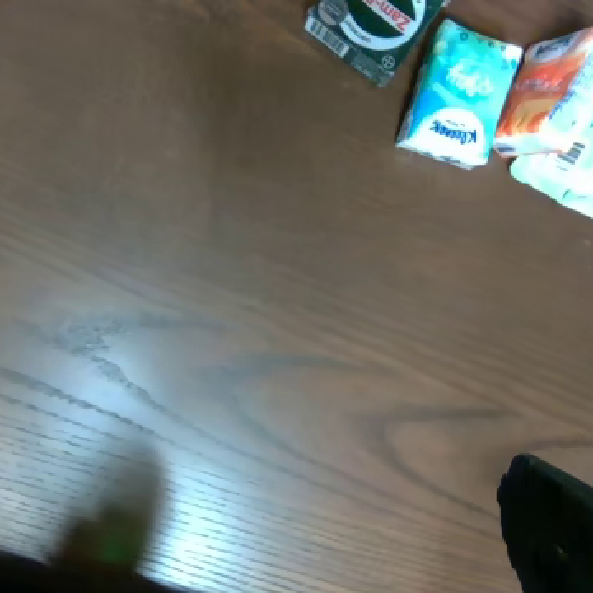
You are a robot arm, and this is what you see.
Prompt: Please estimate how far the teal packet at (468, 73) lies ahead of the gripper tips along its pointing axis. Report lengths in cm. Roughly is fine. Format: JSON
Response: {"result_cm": 27}

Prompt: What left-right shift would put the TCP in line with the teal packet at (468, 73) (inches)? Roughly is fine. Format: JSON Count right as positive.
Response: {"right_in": 5}

